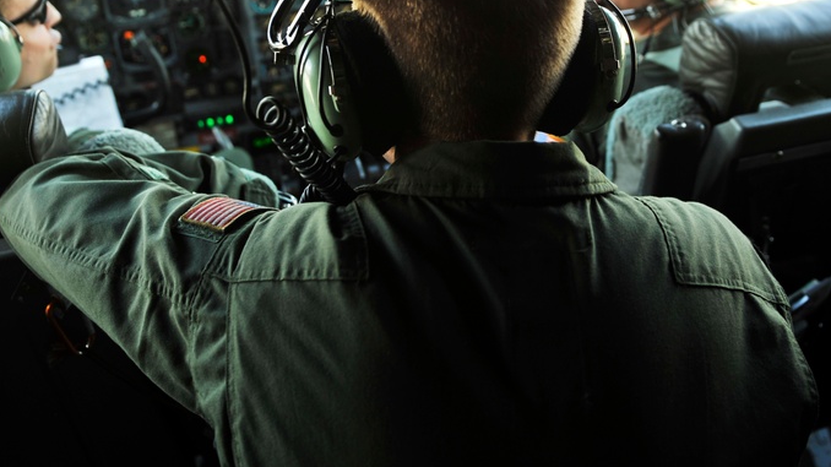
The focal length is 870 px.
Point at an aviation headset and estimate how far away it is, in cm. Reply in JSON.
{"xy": [362, 49], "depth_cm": 55.9}
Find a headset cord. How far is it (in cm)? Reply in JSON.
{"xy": [303, 155], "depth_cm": 69.5}
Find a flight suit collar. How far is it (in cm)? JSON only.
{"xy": [494, 172], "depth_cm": 50.2}
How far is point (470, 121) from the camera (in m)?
0.536
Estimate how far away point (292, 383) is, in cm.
48.5
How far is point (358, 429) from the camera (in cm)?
47.1
